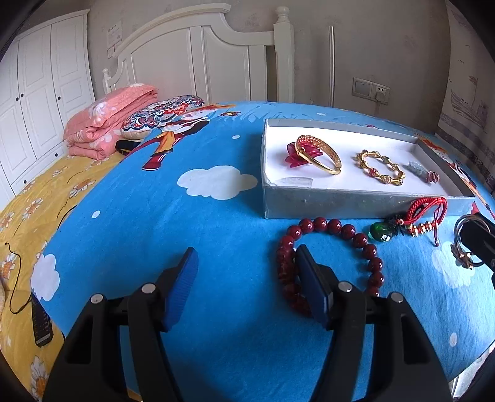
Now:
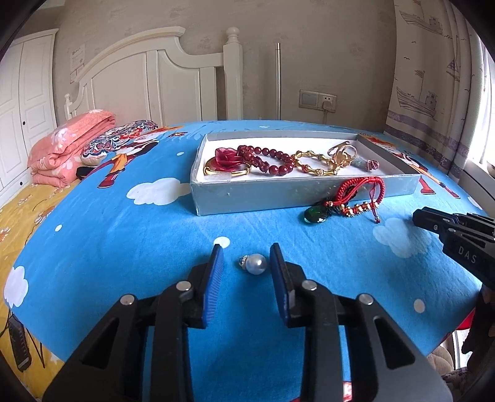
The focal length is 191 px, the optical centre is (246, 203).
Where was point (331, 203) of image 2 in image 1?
[402, 222]
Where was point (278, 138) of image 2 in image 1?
[342, 131]
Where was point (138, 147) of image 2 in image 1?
[187, 125]
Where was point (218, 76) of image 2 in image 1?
[269, 55]
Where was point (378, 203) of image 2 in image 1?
[438, 223]
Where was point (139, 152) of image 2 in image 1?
[187, 131]
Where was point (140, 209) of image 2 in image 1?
[195, 202]
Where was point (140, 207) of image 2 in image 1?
[195, 200]
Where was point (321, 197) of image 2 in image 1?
[390, 213]
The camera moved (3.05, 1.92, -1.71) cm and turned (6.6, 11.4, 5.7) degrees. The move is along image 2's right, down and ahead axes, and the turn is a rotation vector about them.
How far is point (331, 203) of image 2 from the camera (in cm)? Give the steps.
In image 1: (402, 222)
Lens distortion: too large to triangulate
Depth ≈ 16.0 cm
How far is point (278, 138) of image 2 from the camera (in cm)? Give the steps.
In image 1: (342, 131)
Lens distortion: too large to triangulate
Depth ≈ 30.8 cm
